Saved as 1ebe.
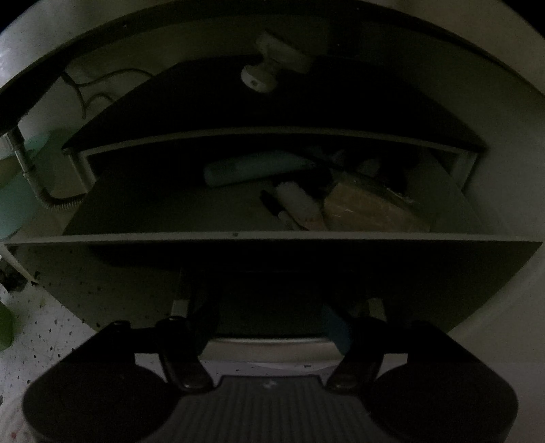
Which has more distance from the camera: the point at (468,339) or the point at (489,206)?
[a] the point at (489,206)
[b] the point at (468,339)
b

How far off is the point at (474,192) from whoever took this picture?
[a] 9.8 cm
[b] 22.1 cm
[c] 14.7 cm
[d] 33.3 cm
b

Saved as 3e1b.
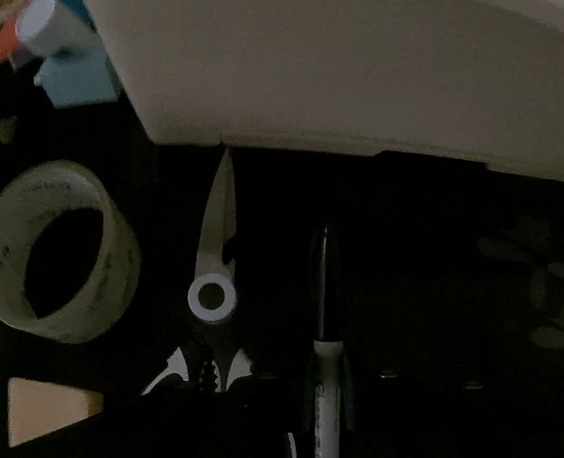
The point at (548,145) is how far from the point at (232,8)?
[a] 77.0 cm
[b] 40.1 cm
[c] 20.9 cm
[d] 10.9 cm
c

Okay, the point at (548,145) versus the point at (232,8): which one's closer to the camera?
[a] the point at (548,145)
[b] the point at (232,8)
b

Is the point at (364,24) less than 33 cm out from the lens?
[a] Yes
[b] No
a

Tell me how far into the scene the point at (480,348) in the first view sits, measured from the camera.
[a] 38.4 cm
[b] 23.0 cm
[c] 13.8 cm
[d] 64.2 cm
b

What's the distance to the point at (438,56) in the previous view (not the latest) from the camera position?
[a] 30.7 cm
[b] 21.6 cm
b

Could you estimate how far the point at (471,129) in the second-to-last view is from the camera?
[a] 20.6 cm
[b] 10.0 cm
a

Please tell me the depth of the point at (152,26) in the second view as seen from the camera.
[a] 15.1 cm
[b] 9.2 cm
a

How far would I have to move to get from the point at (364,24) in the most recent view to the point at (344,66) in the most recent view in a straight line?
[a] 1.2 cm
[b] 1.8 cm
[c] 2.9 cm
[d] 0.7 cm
c

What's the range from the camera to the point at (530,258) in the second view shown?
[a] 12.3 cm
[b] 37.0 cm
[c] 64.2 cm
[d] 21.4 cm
d

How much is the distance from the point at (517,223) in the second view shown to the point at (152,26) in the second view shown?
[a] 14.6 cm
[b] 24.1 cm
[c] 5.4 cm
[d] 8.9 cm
b

